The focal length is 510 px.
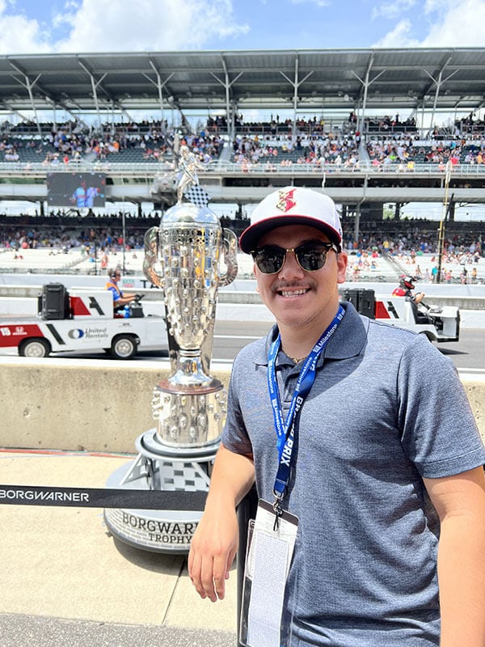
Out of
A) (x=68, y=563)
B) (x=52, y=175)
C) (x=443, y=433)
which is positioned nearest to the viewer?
(x=443, y=433)

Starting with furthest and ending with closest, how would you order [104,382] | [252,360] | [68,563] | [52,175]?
[52,175] → [104,382] → [68,563] → [252,360]

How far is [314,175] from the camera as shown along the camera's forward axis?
36688 millimetres

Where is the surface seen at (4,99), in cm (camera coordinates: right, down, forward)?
(-2090, -1969, 4516)

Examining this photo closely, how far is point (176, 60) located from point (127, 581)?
39193 mm

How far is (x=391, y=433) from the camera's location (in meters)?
1.22

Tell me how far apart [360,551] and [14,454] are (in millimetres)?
4349

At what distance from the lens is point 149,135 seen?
43438 mm

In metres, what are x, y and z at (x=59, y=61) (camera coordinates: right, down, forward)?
(-13.28, -19.02, 37.31)

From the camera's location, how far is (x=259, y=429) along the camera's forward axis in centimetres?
141

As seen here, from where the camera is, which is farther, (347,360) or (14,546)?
(14,546)

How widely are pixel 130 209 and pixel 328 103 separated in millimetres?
19402

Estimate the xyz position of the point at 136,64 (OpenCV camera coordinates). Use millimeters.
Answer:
(-7690, -18743, 37219)

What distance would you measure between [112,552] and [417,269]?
25.9 meters

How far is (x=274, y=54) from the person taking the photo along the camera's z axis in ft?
116

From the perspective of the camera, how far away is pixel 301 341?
1446mm

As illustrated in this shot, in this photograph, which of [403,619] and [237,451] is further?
[237,451]

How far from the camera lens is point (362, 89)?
4041 centimetres

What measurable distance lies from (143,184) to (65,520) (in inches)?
1480

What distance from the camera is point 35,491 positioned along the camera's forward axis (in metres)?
2.23

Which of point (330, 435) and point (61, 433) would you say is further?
point (61, 433)

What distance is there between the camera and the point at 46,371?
4.82m

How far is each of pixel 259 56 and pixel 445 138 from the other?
1549 centimetres
